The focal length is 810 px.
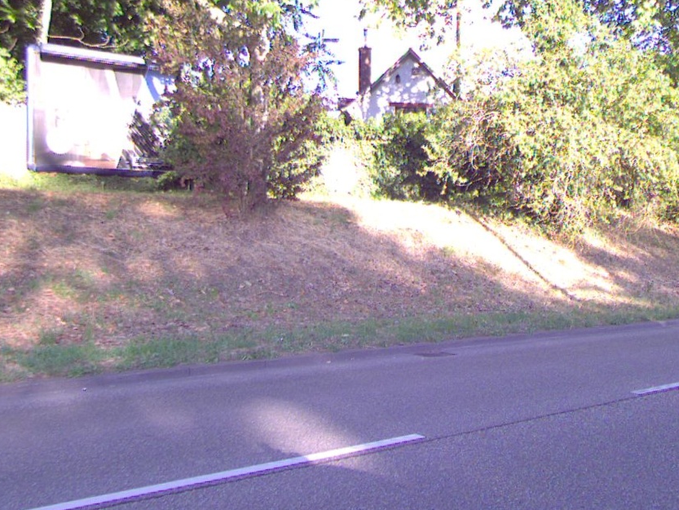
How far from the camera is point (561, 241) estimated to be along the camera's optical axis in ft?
68.3

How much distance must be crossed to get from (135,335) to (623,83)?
15.6m

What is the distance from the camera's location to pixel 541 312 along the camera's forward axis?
585 inches

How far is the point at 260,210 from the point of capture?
640 inches

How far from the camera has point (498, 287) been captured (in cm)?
1658

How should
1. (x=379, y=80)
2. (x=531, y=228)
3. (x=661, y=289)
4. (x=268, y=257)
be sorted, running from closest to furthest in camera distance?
(x=268, y=257) → (x=661, y=289) → (x=531, y=228) → (x=379, y=80)

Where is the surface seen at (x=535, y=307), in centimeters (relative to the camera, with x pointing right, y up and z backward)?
(374, -94, -1515)

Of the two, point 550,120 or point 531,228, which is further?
point 531,228

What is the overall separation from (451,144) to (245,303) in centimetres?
1045

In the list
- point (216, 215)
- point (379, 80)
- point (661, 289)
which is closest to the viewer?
point (216, 215)

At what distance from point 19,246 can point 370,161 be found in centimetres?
1394

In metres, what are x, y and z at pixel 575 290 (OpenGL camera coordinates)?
(5.21, -0.74, -17.50)

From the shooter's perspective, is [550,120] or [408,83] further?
[408,83]

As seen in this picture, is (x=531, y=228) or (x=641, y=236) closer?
(x=531, y=228)

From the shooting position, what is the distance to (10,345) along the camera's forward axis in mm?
9703

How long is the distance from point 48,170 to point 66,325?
9.66 metres

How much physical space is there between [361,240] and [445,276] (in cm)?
196

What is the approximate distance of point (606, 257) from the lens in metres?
20.6

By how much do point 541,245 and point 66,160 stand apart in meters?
11.8

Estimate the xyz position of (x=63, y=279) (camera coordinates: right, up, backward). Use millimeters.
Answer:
(-4146, -353, -12513)

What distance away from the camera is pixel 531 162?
18049mm

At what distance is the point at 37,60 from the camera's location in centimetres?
1938

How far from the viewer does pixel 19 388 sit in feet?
26.9
